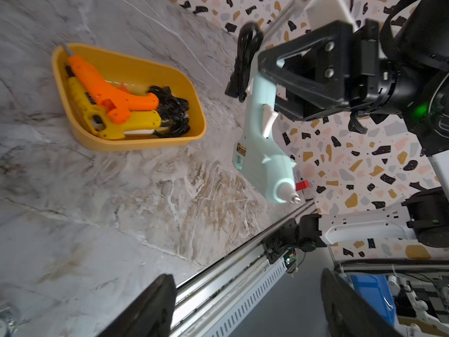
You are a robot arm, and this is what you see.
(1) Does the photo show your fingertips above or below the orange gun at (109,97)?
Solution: The fingertips appear below the orange gun at (109,97) in the photo.
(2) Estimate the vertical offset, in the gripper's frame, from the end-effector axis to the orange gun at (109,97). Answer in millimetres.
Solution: You'd move 53 millimetres up.
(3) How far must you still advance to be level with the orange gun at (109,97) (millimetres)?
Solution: The orange gun at (109,97) is 253 millimetres ahead.
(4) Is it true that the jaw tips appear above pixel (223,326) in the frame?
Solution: Yes.
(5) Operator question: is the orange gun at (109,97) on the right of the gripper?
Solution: No.
